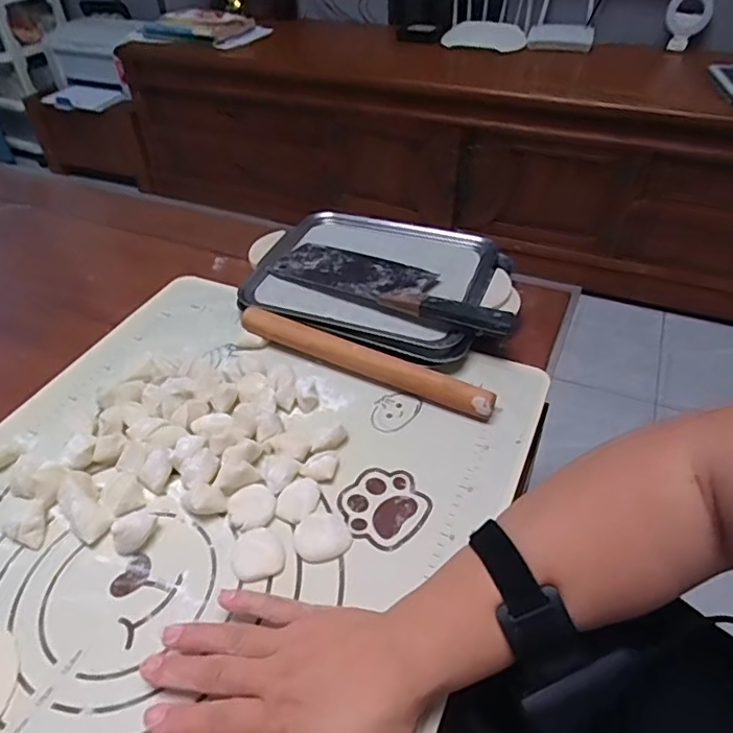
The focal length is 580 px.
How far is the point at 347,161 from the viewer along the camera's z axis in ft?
5.454

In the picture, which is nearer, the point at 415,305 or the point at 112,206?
the point at 415,305

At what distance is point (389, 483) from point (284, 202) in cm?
155.0

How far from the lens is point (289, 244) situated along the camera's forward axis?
718mm

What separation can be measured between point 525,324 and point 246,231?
0.394 meters

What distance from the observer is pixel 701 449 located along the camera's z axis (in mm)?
304

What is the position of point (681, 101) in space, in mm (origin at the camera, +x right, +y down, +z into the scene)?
(791, -665, 1458)

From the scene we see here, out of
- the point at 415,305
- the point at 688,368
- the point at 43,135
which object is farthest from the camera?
the point at 43,135

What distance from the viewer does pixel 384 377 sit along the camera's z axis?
21.79 inches

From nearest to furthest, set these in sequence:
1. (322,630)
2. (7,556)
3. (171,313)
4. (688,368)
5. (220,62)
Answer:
1. (322,630)
2. (7,556)
3. (171,313)
4. (688,368)
5. (220,62)

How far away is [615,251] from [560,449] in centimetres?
60.7

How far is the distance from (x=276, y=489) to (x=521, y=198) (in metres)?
1.242

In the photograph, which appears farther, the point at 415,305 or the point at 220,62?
the point at 220,62

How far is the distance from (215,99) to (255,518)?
1.579 meters

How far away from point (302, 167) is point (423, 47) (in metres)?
0.501

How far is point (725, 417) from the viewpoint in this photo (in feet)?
1.039

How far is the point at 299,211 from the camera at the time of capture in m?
1.881

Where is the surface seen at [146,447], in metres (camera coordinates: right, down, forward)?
(-0.185, 0.068, 0.493)

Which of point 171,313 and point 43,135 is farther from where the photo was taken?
point 43,135

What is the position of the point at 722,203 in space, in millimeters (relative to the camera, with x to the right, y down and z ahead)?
(771, -354, 1259)

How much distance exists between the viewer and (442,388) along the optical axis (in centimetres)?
52.9

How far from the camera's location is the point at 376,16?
1899mm

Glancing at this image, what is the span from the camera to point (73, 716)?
359mm
